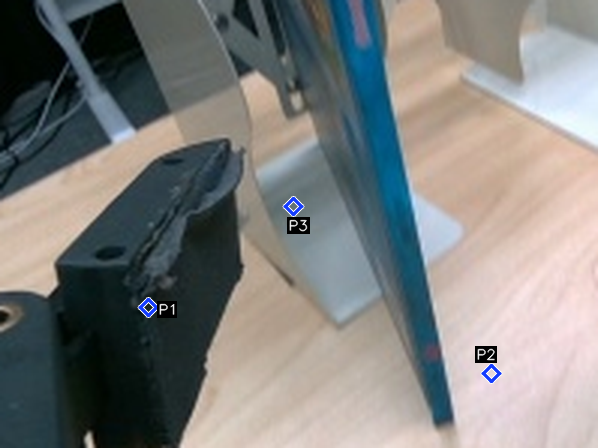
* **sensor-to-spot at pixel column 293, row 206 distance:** 37.5 centimetres
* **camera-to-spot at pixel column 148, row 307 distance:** 7.6 centimetres
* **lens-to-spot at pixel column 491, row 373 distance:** 26.2 centimetres
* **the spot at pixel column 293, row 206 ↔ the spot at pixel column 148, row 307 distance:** 30.0 centimetres
